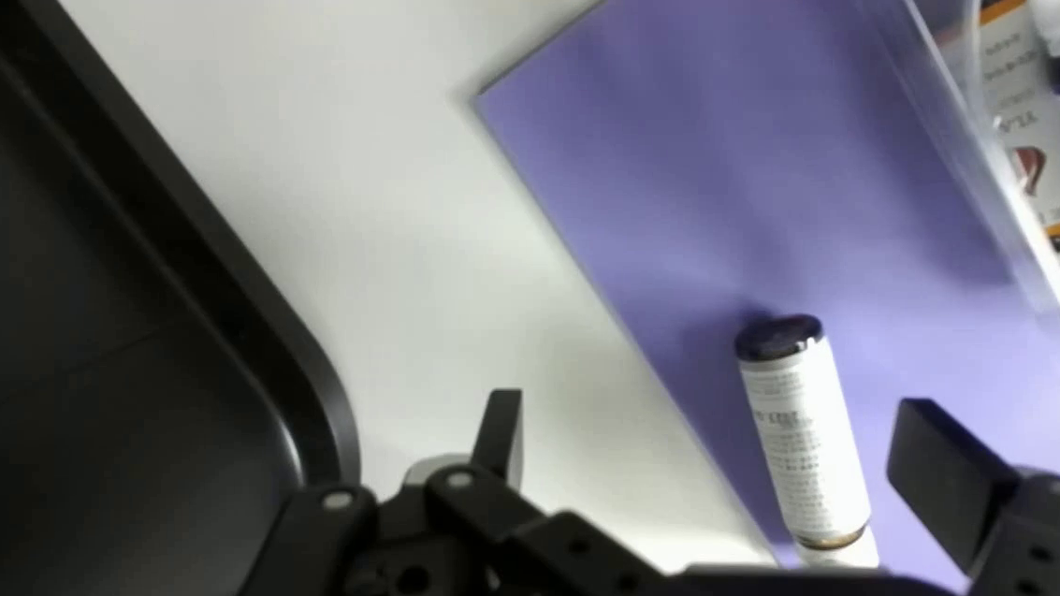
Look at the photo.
Operator: Hey, how wide's the white-labelled vial located at [807, 440] (centimeters)? Roughly is fine. Just the number.
Robot: 2
Operator: wondering how long the white-labelled vial located at [807, 440] is
Measure in centimeters. Roughly is fine. Just the number.
Robot: 7
Operator: what depth is the white-labelled vial located at [807, 440] at
Measure in centimeters. Roughly is fine. Just the number.
Robot: 18
Operator: What distance is the purple sheet located at [635, 168] from the camera at (centimeters)? Roughly is fine. Just the number.
Robot: 18
